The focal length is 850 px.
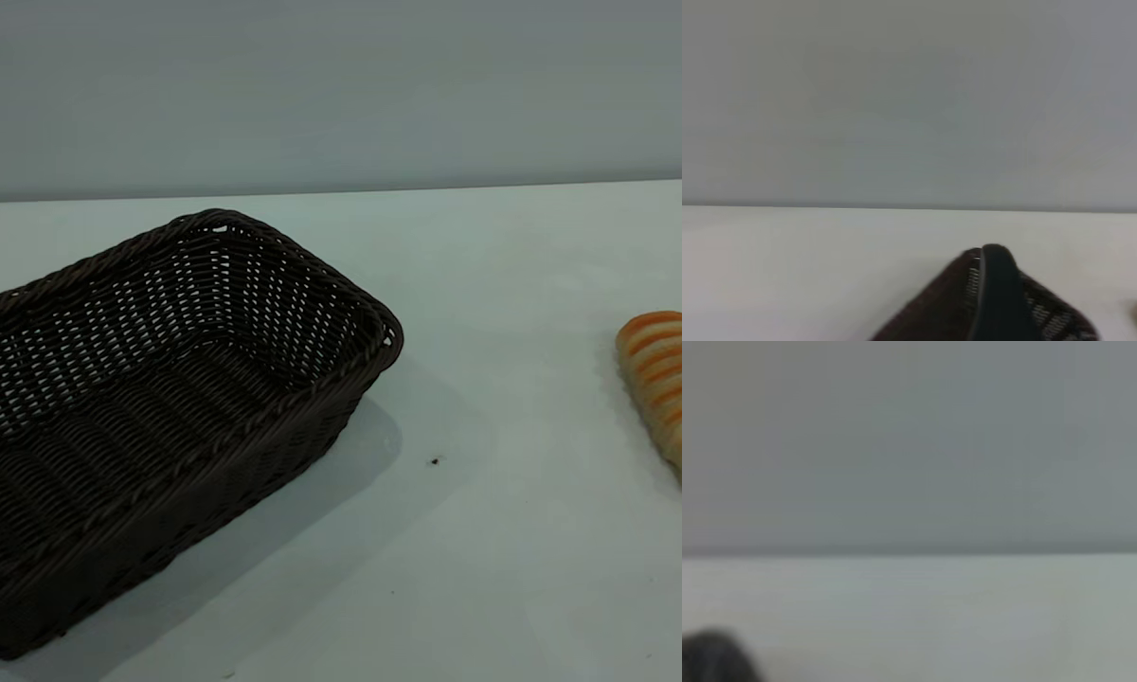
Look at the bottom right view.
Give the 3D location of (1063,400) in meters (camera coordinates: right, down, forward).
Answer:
(0.116, -0.084, 0.646)

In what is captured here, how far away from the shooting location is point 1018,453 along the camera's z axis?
0.688 m

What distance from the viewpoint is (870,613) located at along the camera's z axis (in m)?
0.734

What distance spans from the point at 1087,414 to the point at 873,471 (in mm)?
186

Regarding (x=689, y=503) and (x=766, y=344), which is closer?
(x=766, y=344)

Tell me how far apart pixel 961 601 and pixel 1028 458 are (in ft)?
0.441

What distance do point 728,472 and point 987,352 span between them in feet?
0.850

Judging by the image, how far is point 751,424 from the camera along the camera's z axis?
0.711 metres

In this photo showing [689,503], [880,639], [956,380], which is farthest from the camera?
[689,503]

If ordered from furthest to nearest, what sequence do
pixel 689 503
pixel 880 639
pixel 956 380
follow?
pixel 689 503 → pixel 880 639 → pixel 956 380

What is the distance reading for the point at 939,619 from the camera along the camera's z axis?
0.710 meters

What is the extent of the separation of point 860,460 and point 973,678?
20.4cm

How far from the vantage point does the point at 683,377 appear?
27.13 inches

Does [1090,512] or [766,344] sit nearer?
[766,344]

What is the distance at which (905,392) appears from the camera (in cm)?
66.4

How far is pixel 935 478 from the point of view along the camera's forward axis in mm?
721

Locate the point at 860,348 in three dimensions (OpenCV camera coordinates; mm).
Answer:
(-36, -121, 643)

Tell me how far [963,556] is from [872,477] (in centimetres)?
11.1

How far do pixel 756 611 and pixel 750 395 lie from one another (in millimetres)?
197

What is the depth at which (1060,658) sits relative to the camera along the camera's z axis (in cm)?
64.9

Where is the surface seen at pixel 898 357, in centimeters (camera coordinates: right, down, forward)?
(-0.8, -11.5, 64.3)

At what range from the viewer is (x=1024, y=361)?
62.8 centimetres

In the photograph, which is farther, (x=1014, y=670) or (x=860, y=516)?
(x=860, y=516)
